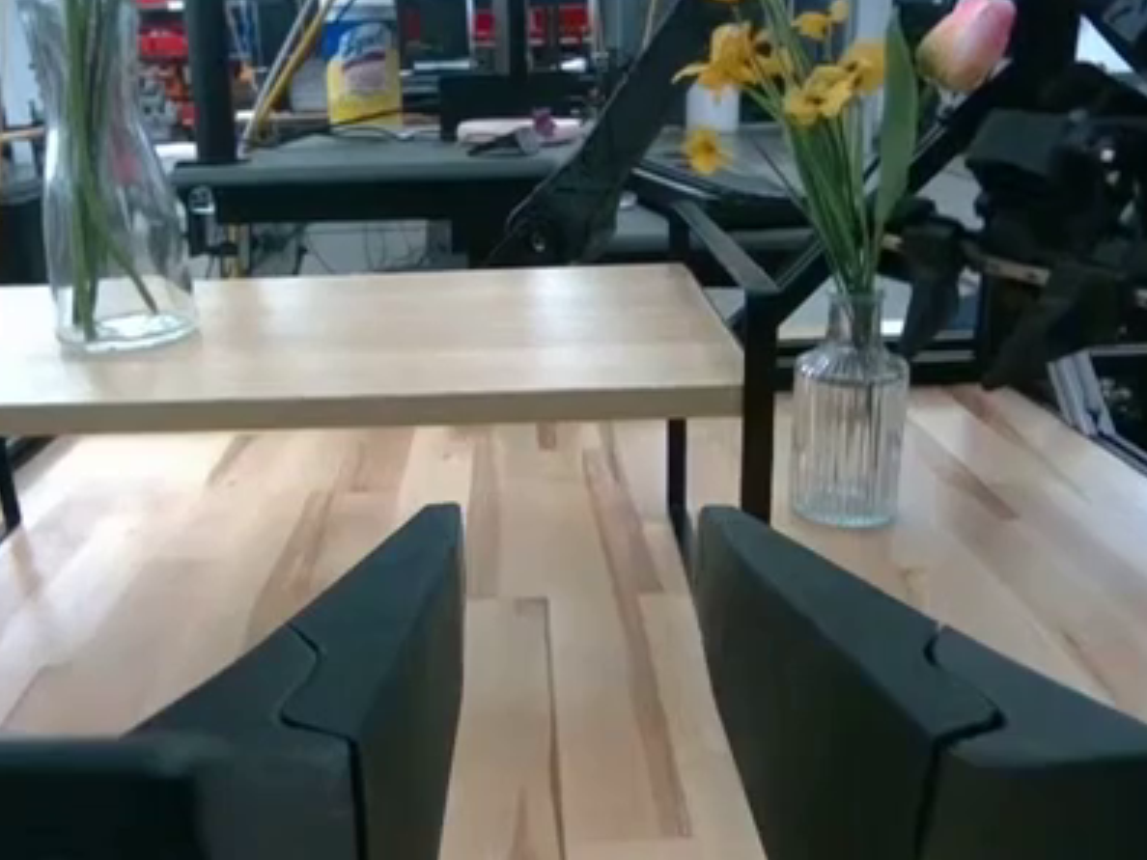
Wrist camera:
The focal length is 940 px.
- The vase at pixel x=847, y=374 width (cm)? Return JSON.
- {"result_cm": 6.1}
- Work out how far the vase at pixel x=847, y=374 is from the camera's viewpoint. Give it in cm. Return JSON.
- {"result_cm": 52.1}
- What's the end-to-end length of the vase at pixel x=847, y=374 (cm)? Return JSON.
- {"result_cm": 13.1}
